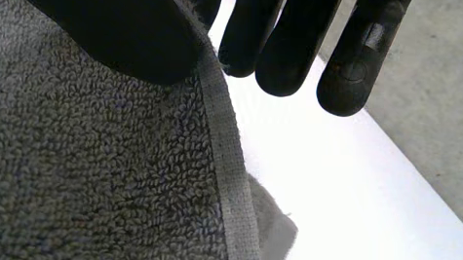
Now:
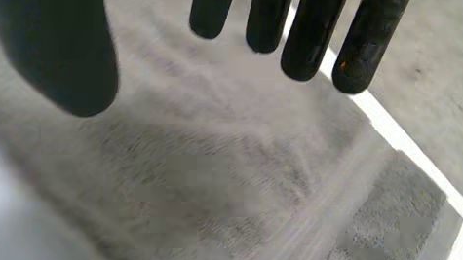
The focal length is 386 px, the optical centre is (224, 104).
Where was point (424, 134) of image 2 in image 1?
[391, 119]
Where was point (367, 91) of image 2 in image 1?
hidden
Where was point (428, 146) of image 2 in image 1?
[395, 132]
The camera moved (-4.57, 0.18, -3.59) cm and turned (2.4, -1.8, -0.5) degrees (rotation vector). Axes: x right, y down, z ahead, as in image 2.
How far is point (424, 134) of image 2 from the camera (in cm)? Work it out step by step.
In image 1: (391, 119)
Lens distortion: small
Corrected for the turn = (391, 119) rotated by (-2.4, 1.8, 0.5) degrees = (406, 137)
Disparity in x = 406 − 424 = -18 px
Pixels from centre = 406 − 224 = 182 px
Depth = (focal length × move right − pixels from centre × move ahead) / disparity = (386 × (-4.57) − 182 × (-3.59)) / (-18) = (-1764.02 − (-653.38)) / (-18) = -1110.64 / (-18) = 61.7 cm
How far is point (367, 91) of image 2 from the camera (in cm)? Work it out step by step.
In image 1: hidden, so can't triangulate
Estimated depth ≈ 64.5 cm
